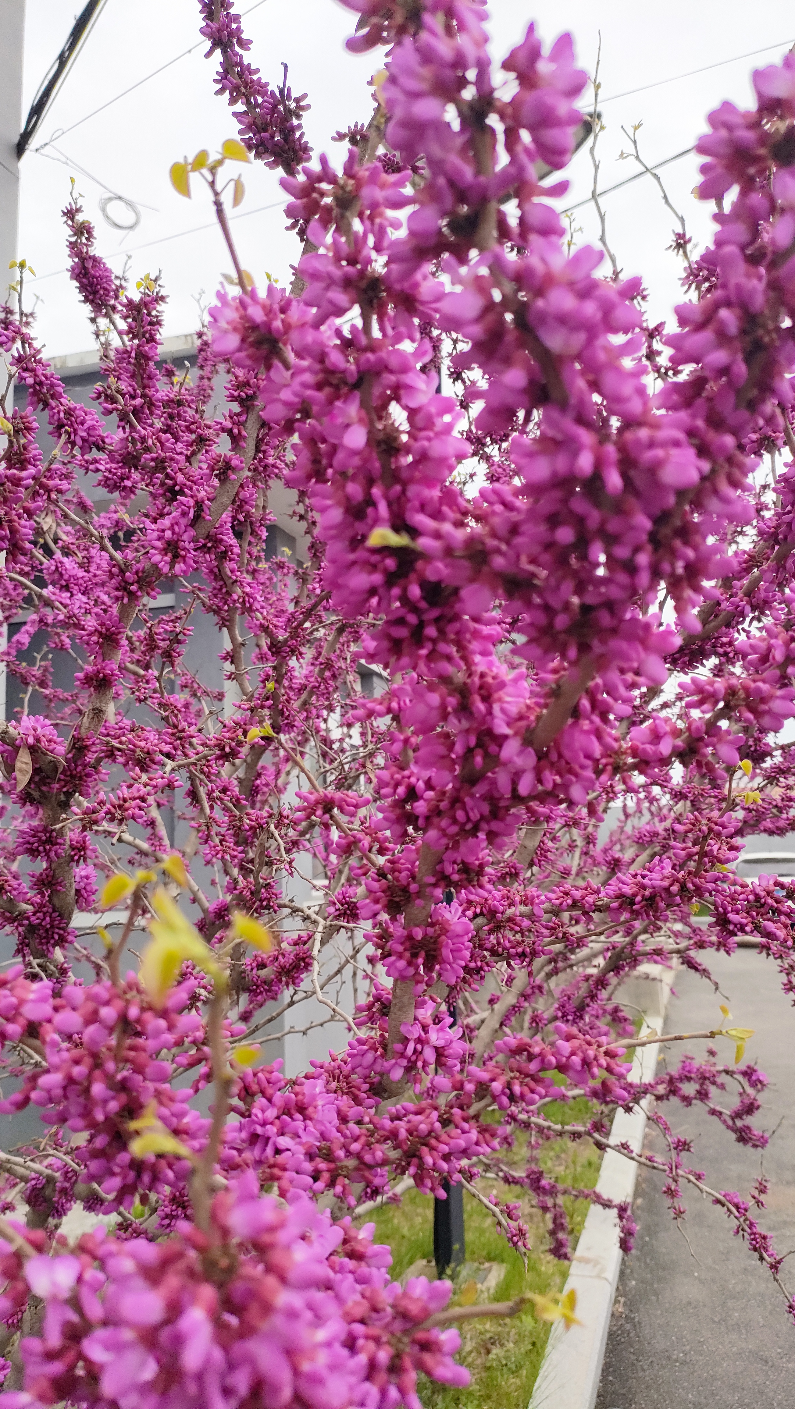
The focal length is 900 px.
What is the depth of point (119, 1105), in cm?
76.8
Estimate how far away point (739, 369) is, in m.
0.716
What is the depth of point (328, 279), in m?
0.778
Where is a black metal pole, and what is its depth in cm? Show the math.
Position in the image: (447, 1206)
Opposite edges: (447, 1271), (450, 891)
Span in pixels = √((450 - 447)² + (1271 - 891)²) = 380 px
Real span ≈ 100.0 cm
Distance from the camera = focal length × real span / span in pixels = 900 × 100.0 / 380 = 236.8 cm
